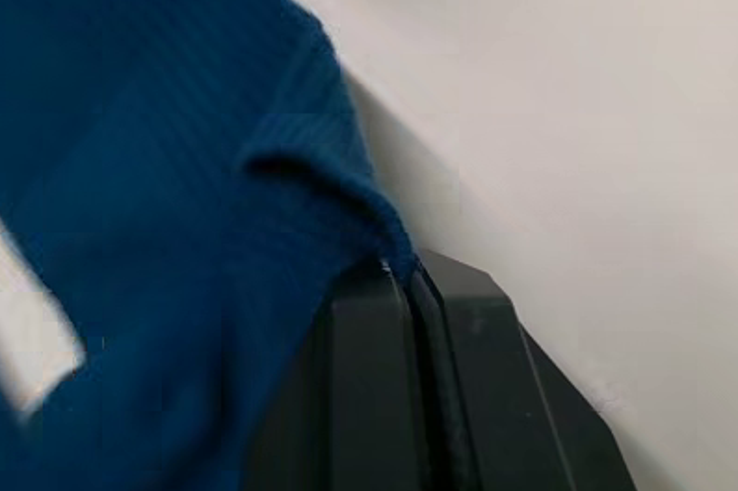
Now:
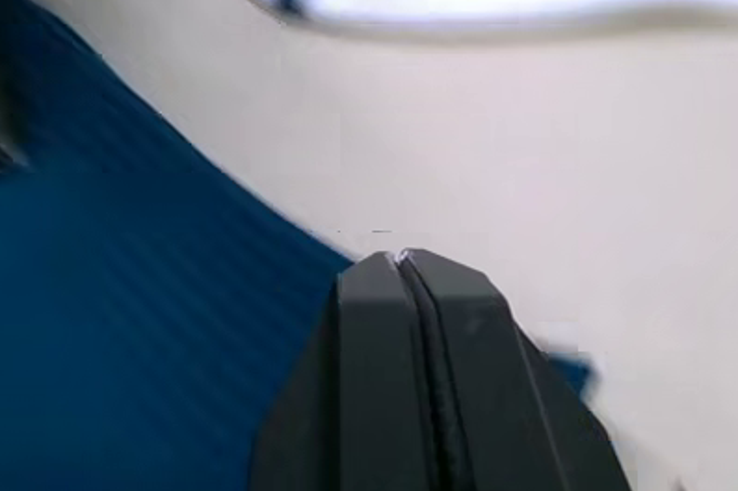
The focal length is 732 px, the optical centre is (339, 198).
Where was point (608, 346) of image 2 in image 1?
[515, 258]
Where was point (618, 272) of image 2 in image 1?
[539, 187]
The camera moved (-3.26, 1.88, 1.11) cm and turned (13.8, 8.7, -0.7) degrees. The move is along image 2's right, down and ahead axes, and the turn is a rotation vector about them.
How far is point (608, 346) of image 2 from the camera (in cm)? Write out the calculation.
Match in image 1: (515, 258)
Lens distortion: small
With the camera's turn undone = (515, 258) rotated by (-13.8, -8.7, 0.7) degrees = (404, 441)
Parallax in x = 404 − 608 = -204 px
Pixels from centre = 404 − 339 = 65 px
Depth = (focal length × move right − pixels from centre × move ahead) / parallax = (732 × (-3.26) − 65 × 1.11) / (-204) = (-2386.32 − 72.15) / (-204) = -2458.47 / (-204) = 12.1 cm
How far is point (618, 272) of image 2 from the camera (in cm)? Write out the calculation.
Match in image 1: (539, 187)
Lens distortion: small
With the camera's turn undone = (539, 187) rotated by (-13.8, -8.7, 0.7) degrees = (426, 366)
Parallax in x = 426 − 618 = -192 px
Pixels from centre = 426 − 339 = 87 px
Depth = (focal length × move right − pixels from centre × move ahead) / parallax = (732 × (-3.26) − 87 × 1.11) / (-192) = (-2386.32 − 96.57) / (-192) = -2482.89 / (-192) = 12.9 cm
